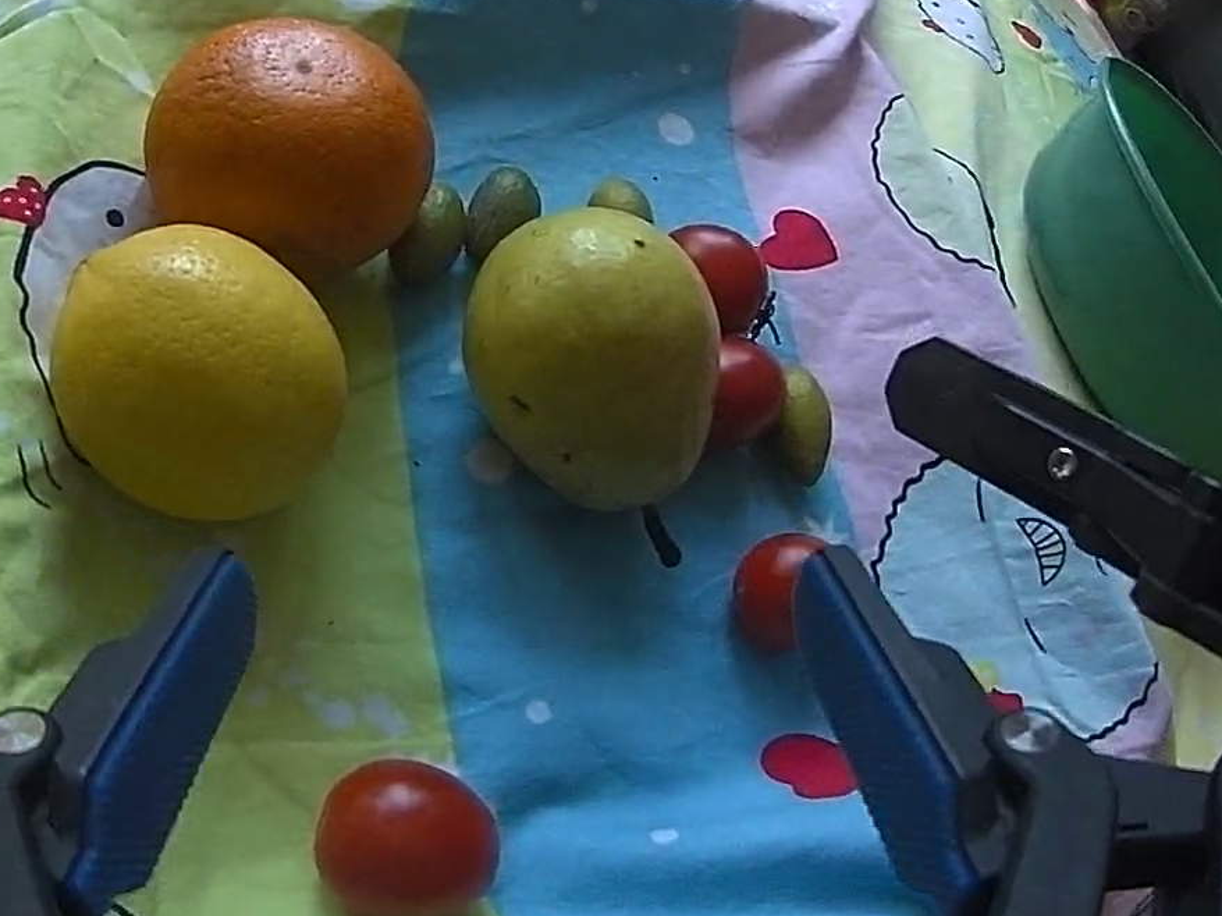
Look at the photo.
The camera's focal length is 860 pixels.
greater camera distance (the green pear seen at (592, 333), the yellow citrus fruit seen at (198, 376)) = green pear
front-most of the green bowl, the red tomato seen at (407, 841) = red tomato
estimated width of the green pear seen at (592, 333) (cm) = 5.2
